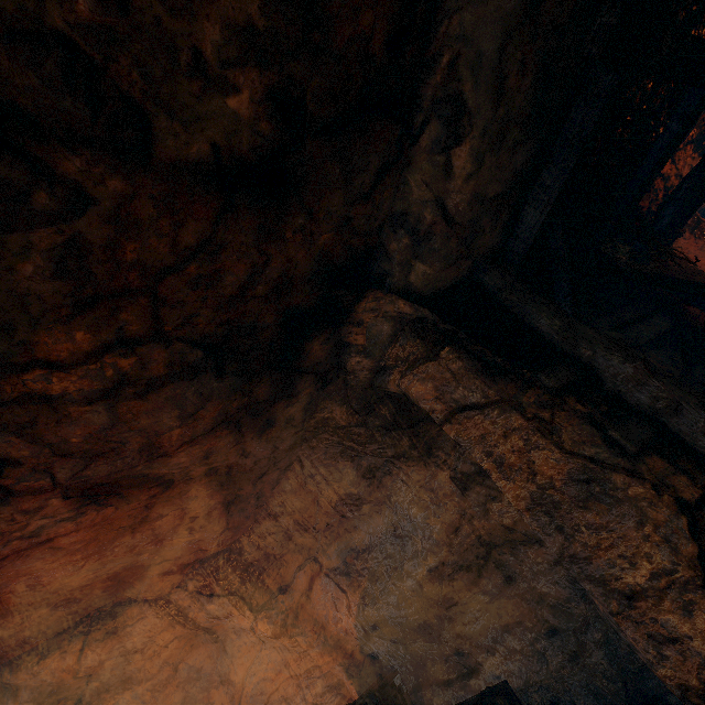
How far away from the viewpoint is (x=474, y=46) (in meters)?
2.73

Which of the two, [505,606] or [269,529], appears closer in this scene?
[505,606]

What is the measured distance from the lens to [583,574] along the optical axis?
2918 millimetres

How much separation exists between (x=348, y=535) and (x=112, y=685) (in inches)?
199

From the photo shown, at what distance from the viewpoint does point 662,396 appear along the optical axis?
2.79 meters

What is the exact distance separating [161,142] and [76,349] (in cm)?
171

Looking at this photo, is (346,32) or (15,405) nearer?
(346,32)

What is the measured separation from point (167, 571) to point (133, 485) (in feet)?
10.6

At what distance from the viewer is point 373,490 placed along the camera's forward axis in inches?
241

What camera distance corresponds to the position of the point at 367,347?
4781mm

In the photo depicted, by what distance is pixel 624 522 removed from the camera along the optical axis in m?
2.74

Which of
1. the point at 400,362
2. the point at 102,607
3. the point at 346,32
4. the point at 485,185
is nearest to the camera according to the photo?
the point at 346,32

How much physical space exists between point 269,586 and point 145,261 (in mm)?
6812

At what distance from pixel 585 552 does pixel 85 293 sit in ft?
14.4

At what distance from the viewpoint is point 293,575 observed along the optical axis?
7.08 metres

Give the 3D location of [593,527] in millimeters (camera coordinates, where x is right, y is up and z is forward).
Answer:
(1955, -1418, 2863)

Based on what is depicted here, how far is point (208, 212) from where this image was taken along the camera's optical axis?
2.69m

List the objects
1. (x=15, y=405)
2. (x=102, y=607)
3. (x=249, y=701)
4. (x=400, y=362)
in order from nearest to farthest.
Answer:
1. (x=15, y=405)
2. (x=400, y=362)
3. (x=102, y=607)
4. (x=249, y=701)

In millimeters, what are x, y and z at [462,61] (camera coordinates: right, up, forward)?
(874, 2323, 2811)

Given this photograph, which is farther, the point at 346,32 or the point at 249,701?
the point at 249,701

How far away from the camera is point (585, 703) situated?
396 cm

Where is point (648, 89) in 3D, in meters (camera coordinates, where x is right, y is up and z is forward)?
(3.12, 2.77, 3.71)

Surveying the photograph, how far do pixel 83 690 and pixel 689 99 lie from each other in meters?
12.5
